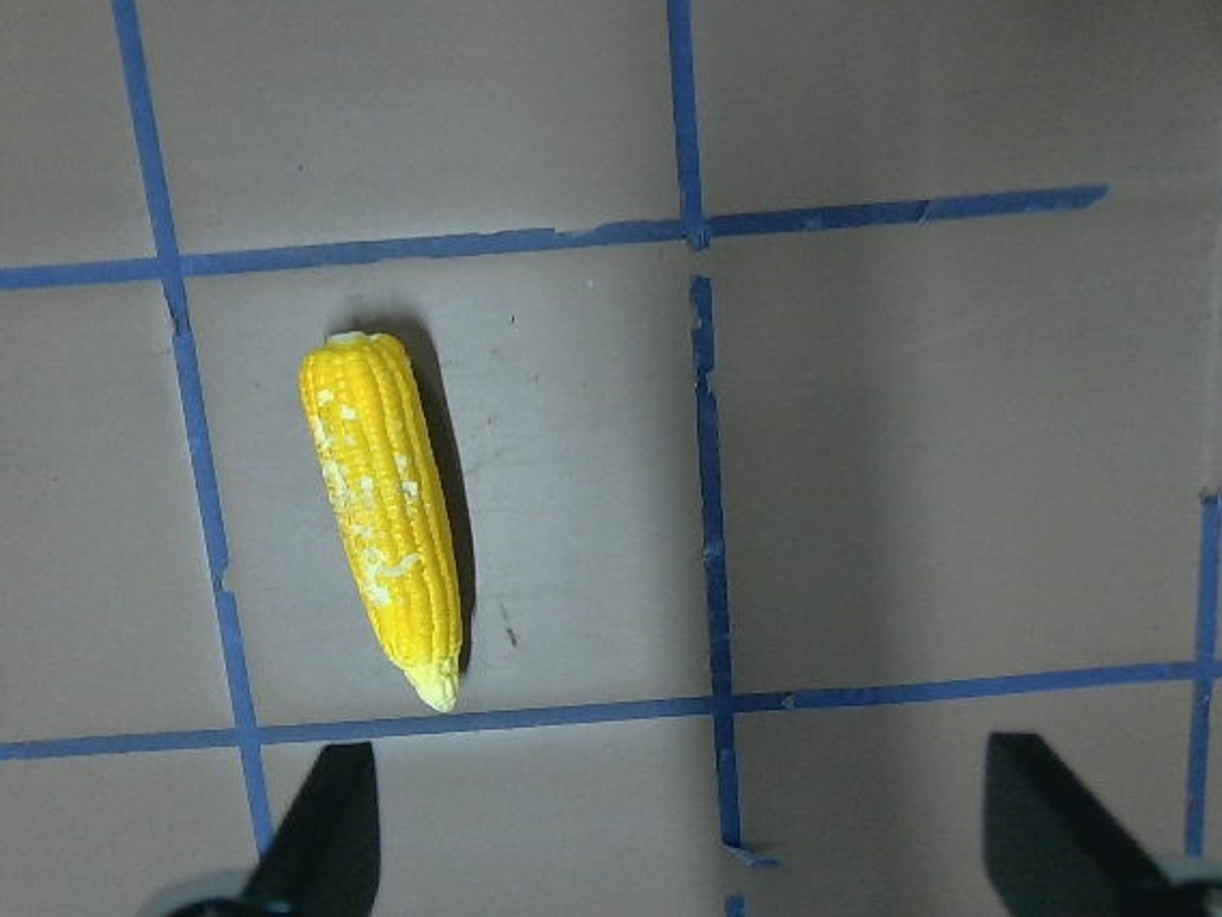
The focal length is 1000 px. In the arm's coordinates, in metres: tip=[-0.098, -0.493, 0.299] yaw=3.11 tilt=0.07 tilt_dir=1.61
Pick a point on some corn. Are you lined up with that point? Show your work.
Corn: at (358, 384)
Spot straight below the gripper: (622, 404)
Gap right in the picture: about -0.112 m
Gap up in the picture: about 0.019 m
Picture right, in the arm's axes = (cos(yaw), sin(yaw)) = (cos(3.11), sin(3.11)) = (-1.000, 0.032)
Picture up, in the arm's axes = (-sin(yaw), cos(yaw)) = (-0.032, -1.000)
Move = gap right * picture right + gap up * picture up = -0.112 * (-1.000, 0.032) + 0.019 * (-0.032, -1.000) = (0.111, -0.023) m
Target = tip + move = (-0.098, -0.493) + (0.111, -0.023) = (0.013, -0.516) m
Length of the move = sqrt(0.111^2 + (-0.023)^2) = 0.113 m
Lined up (within 0.02 m)? 0.113 >= 0.02, so no
